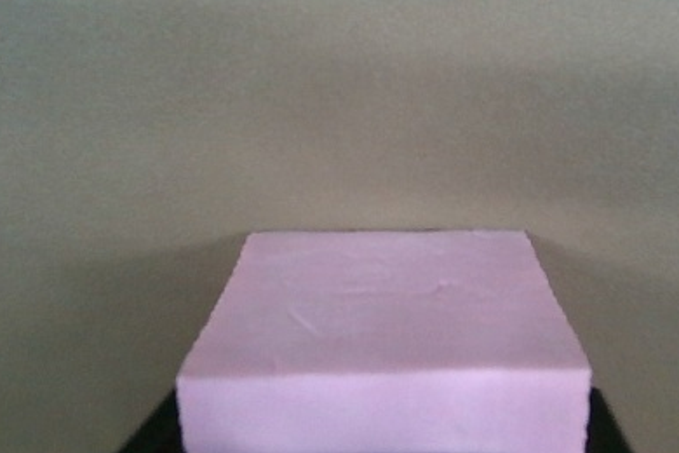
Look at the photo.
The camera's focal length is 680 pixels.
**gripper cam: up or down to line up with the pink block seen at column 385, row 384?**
Go up.

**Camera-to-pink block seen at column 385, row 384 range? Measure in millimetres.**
Depth: 106 millimetres.

